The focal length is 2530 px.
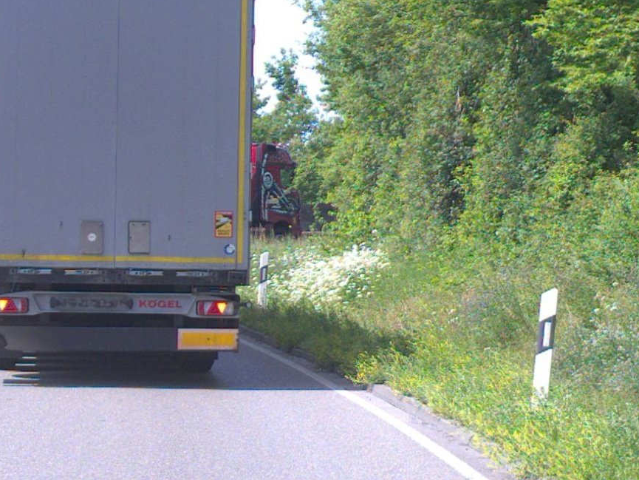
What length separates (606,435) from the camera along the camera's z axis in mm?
16122

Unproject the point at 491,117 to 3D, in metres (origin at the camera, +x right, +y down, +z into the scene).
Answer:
(2.92, -2.05, 42.78)

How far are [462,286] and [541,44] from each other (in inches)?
160

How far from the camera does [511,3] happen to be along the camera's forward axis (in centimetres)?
3936

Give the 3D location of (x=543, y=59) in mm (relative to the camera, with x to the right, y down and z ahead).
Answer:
(3445, -2757, 38913)

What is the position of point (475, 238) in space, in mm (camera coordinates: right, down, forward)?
(2594, -19, 41989)

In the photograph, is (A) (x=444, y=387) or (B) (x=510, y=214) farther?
(B) (x=510, y=214)

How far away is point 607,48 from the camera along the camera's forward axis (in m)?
35.5

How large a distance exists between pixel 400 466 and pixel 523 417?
176 centimetres

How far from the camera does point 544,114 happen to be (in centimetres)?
3878

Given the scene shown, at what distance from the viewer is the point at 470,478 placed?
15901 millimetres

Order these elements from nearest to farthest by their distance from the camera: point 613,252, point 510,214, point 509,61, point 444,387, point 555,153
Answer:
point 444,387, point 613,252, point 555,153, point 510,214, point 509,61

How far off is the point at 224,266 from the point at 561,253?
12065mm

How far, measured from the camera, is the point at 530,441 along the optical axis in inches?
620

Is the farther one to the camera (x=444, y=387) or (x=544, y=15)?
(x=544, y=15)

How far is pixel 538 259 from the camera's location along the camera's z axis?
36.7m

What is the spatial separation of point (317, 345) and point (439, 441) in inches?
469

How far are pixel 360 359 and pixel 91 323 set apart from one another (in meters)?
3.02

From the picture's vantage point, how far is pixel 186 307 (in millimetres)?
23397

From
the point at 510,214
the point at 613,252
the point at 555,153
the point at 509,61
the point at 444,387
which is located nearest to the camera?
the point at 444,387

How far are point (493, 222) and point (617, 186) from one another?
23.6 ft

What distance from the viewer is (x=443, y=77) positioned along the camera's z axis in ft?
145
